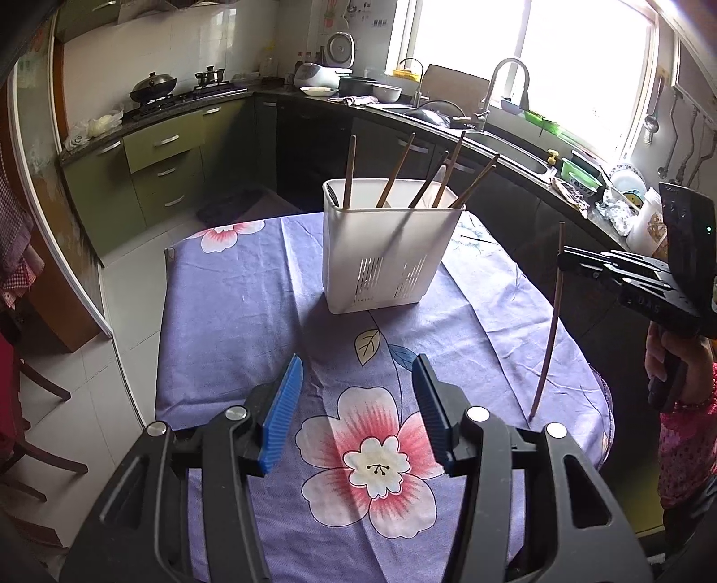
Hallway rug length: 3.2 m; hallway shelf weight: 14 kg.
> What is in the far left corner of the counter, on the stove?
It is a dark cooking pan with a lid.
> Estimate how far from the lens the surface at (348, 137) is. Measure in mm. Use a full sentence.
The estimated depth of the surface at (348, 137) from the camera is 1079 mm.
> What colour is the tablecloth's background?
Purple-blue
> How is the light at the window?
Very bright and overexposed
> Depth check: which is nearer the camera, the surface at (350, 70) or the surface at (458, 430)? Use a full sentence.
In the depth comparison of the surface at (350, 70) and the surface at (458, 430), the closer one is the surface at (458, 430).
> How far from the camera would you say the white holder at pixel (380, 251) is (mm)? Use a full sentence.
Along the camera's viewing axis, the white holder at pixel (380, 251) is 282 mm out.
> I want to know how far the white holder at pixel (380, 251) is from the surface at (348, 137). Measure in mm. Use a full sentence.
In the real scene, the white holder at pixel (380, 251) and the surface at (348, 137) are separated by 1028 mm, point to point.
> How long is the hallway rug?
3.2 m
